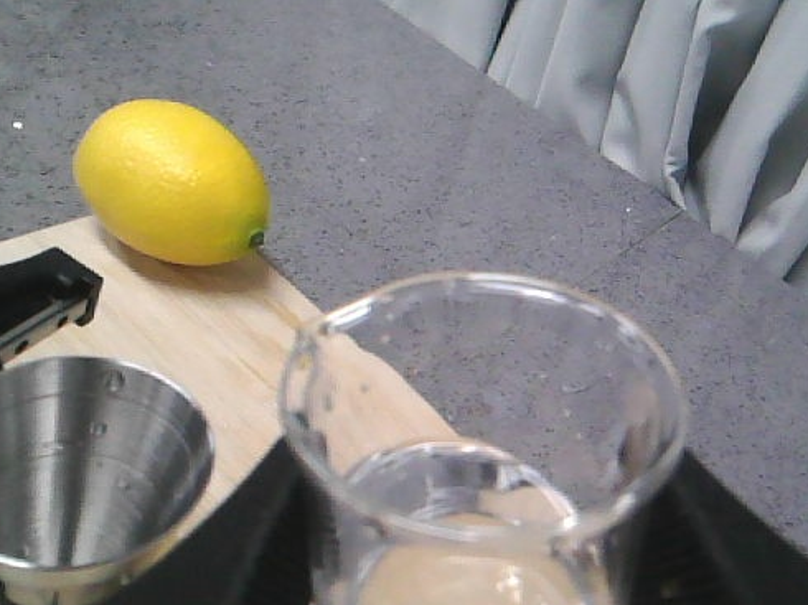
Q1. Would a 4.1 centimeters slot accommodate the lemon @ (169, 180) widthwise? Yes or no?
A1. No

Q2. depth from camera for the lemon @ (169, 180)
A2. 32.4 centimeters

